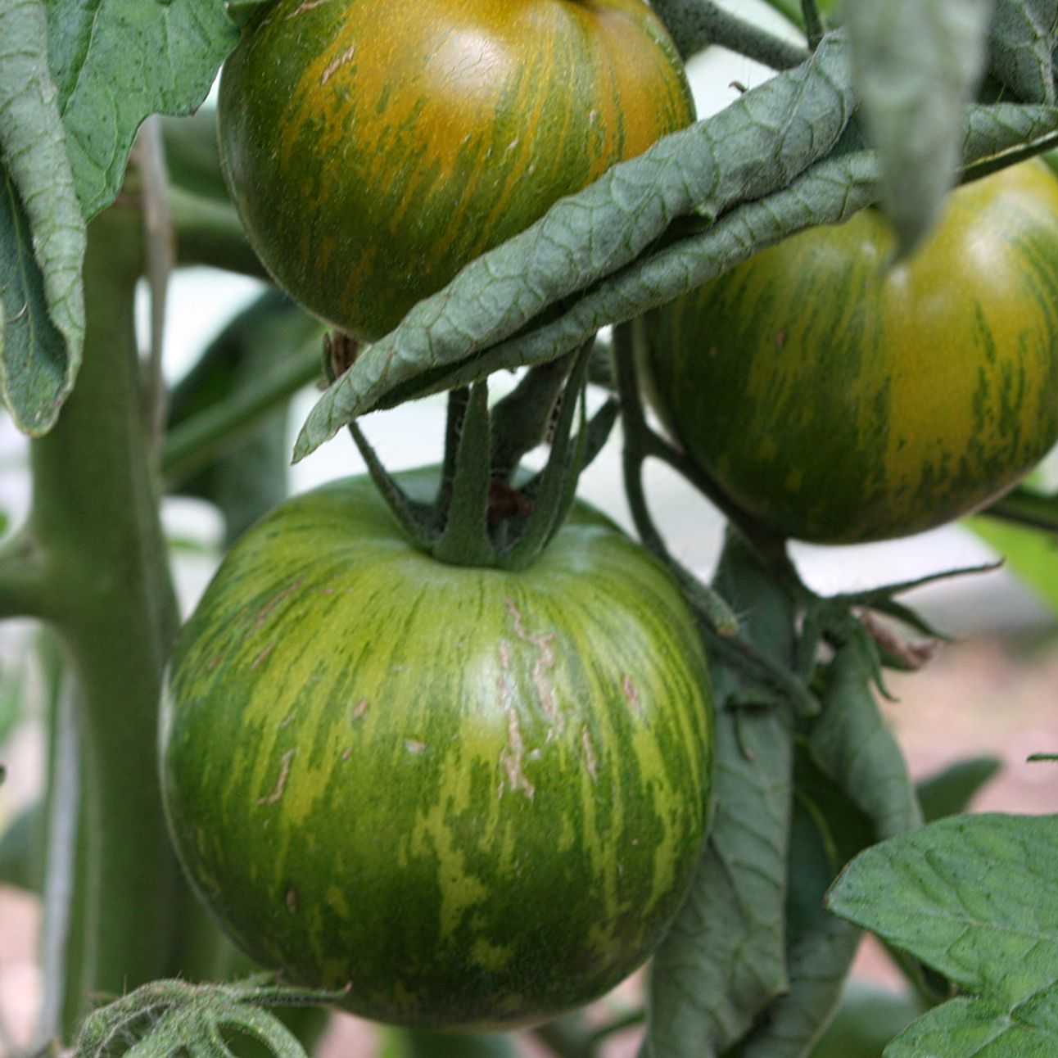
please estimate depth for the thick green stem @ (110,640)
A) 147 mm
B) 609 mm
C) 299 mm

C) 299 mm

What's the minimum gripper opening that fits around the thick green stem @ (110,640)?
A) 14 mm
B) 29 mm

A) 14 mm

Please work out how wide the striped green tomato @ (436,762) is.
A) 27 mm
B) 13 mm
C) 6 mm
D) 55 mm

D) 55 mm

Kindly provide the distance between the striped green tomato @ (436,762) and the thick green stem @ (110,640).
A) 187 mm
B) 360 mm
C) 97 mm
D) 50 mm

C) 97 mm

